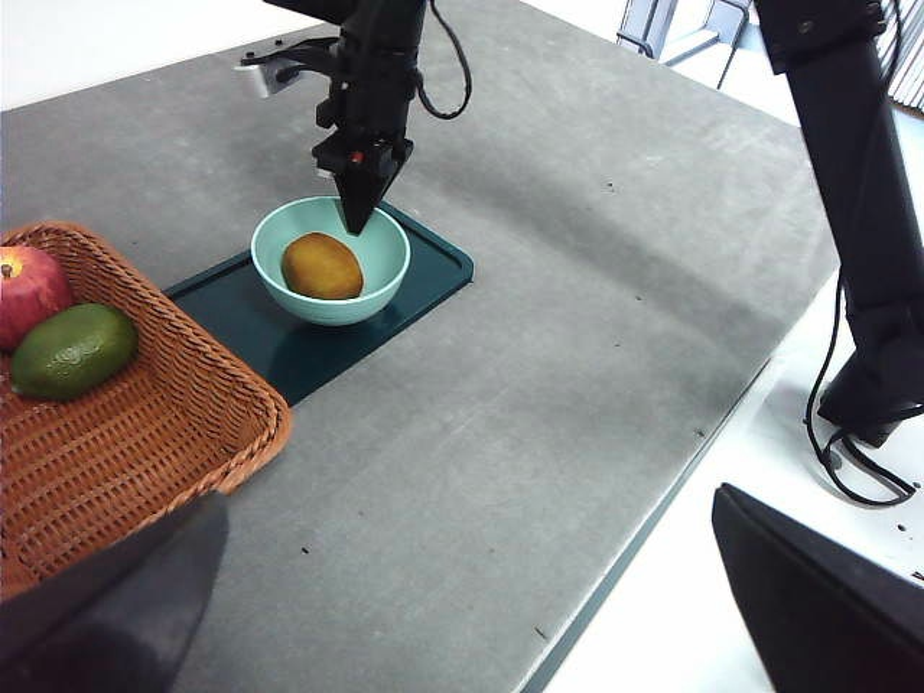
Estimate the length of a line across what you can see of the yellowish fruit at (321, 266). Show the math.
Physical size ≈ 6.3 cm
Opposite edges: (282, 266), (360, 266)
Apparent size = 360 - 282 = 78 px
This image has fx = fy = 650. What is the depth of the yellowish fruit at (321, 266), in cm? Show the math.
Distance from the camera = focal length × physical size / apparent size = 650 × 6.3 / 78 = 52.5 cm
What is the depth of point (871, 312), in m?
0.482
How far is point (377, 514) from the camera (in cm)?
45.0
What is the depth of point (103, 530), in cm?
40.7
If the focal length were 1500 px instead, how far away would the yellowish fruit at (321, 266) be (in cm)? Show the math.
Distance from the camera = focal length × physical size / apparent size = 1500 × 6.3 / 78 = 121.2 cm
